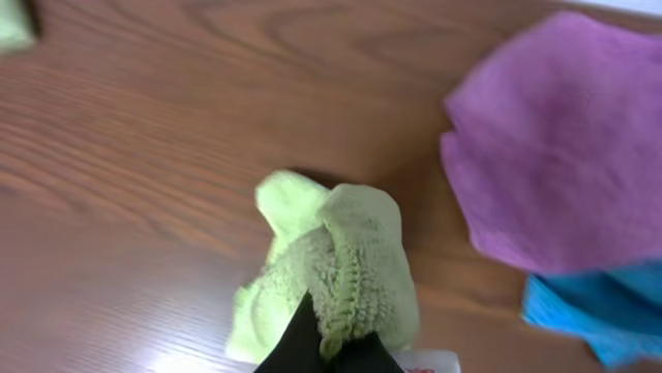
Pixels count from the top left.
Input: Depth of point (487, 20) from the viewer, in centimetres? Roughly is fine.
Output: approximately 36 centimetres
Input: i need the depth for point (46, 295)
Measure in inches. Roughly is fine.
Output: approximately 12 inches
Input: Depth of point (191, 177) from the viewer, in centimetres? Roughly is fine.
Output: approximately 33 centimetres
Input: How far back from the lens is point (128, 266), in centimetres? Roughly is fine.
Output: approximately 32 centimetres
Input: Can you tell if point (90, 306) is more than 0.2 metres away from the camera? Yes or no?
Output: yes
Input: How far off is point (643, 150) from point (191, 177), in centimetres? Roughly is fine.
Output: approximately 41 centimetres
